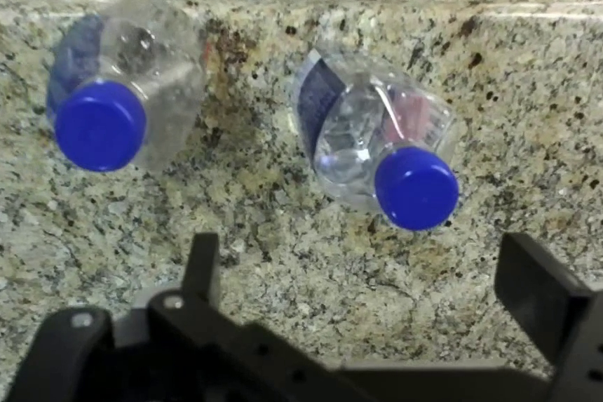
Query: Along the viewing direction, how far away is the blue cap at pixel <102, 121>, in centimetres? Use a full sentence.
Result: The range from the camera to the blue cap at pixel <102, 121> is 18.0 cm.
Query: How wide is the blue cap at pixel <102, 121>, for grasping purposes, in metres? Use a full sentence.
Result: The physical width of the blue cap at pixel <102, 121> comes out to 0.033 m.
